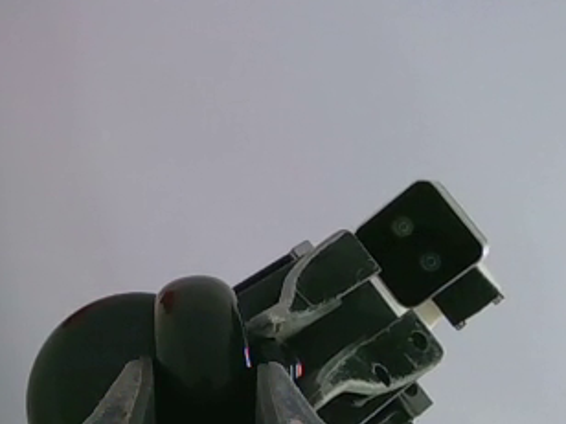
**Question:** In three-dimensional space, how far apart are the spot at pixel (548, 342) and the spot at pixel (274, 257)? Answer in mm. A rough figure will do. Leave out the unit.
**Answer:** 350

**Question:** Please compute the straight-line distance between the spot at pixel (258, 164) and the spot at pixel (103, 142). Answer in mm. A rough figure will do. Leave out the unit.
**Answer:** 176

**Question:** Roughly how far is the spot at pixel (190, 142) from the spot at pixel (421, 26) in the actual scene? Answer in mm. A rough figure will do. Leave out the unit.
**Answer:** 302

**Question:** What's the distance from my viewpoint to the spot at pixel (274, 257)? Answer in mm. A rough figure will do. Leave out the unit.
**Answer:** 827

**Question:** From this vantage point, how far off is the spot at pixel (258, 164)? Answer in mm. A rough figure will do. Leave out the unit.
**Answer:** 832

**Question:** What depth does the camera see the spot at pixel (103, 142) at? Answer in mm. A rough figure will do. Leave out the unit.
**Answer:** 804

**Question:** Estimate depth: the spot at pixel (548, 342). Answer in mm. A rough figure will do. Leave out the unit.
**Answer:** 882

